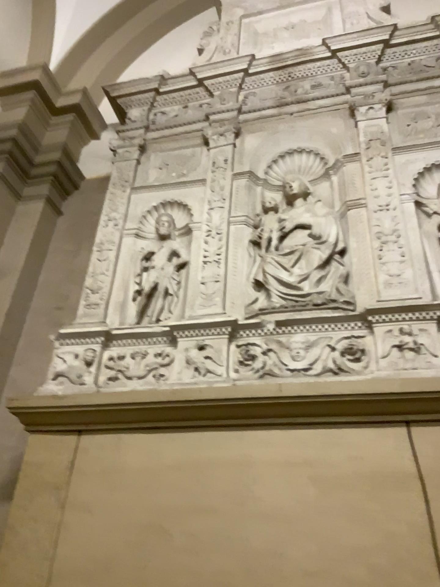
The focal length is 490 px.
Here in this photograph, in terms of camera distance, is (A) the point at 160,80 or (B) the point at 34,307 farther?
(A) the point at 160,80

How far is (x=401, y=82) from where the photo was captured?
8.59 feet

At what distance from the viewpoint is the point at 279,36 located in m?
3.10

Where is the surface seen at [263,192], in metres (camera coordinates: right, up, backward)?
(0.22, 0.50, -2.49)

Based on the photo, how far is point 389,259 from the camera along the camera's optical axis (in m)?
2.04

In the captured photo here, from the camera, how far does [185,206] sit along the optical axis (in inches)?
101

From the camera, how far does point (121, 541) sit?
165 cm

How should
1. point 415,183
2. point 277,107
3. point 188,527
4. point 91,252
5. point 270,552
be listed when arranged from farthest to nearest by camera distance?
1. point 277,107
2. point 91,252
3. point 415,183
4. point 188,527
5. point 270,552

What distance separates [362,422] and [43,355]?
1.59 meters

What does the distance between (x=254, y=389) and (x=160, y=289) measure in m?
0.79

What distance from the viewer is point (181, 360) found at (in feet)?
6.54

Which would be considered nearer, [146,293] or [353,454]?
[353,454]

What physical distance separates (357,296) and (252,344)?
47 cm

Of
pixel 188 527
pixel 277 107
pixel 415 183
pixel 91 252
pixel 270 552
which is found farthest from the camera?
pixel 277 107

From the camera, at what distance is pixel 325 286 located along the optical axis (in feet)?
6.73

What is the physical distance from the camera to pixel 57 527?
5.67ft

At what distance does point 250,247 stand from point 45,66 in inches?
86.2

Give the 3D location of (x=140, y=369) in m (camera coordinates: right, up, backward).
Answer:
(-0.34, -0.32, -2.05)

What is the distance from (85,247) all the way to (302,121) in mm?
1404

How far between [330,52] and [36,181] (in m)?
1.85

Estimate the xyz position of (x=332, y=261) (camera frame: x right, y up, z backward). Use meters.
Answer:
(0.48, 0.13, -2.12)

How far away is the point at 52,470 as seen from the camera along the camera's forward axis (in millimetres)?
1843

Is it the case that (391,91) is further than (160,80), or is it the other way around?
(160,80)
